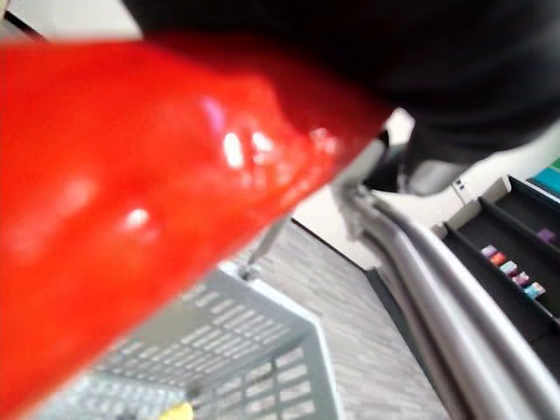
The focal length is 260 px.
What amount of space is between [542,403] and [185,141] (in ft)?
0.225

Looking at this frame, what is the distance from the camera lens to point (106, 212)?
3.2 centimetres

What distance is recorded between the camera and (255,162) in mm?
43

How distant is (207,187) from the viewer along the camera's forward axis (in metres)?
0.038

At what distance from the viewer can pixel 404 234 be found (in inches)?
2.69

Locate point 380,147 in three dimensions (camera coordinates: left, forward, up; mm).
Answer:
(-34, 98, 26)

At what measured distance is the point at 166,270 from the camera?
35 millimetres

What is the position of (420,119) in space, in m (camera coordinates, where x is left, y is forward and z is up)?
(-0.032, 0.064, 0.024)

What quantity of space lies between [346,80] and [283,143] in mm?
24

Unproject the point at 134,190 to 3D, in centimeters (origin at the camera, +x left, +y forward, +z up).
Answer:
(2.0, 3.4, 0.4)

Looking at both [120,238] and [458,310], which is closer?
[120,238]

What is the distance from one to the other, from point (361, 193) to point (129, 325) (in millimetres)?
77

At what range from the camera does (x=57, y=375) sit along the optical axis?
3.1 cm

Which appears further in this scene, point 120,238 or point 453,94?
point 453,94

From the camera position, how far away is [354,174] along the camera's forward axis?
0.336ft

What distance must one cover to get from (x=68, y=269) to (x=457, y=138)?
0.079m

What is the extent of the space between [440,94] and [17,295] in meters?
0.074

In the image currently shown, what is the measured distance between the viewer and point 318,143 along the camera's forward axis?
0.167 ft

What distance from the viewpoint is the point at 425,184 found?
9.9cm

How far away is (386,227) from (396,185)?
0.058 metres

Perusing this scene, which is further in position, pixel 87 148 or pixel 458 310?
pixel 458 310
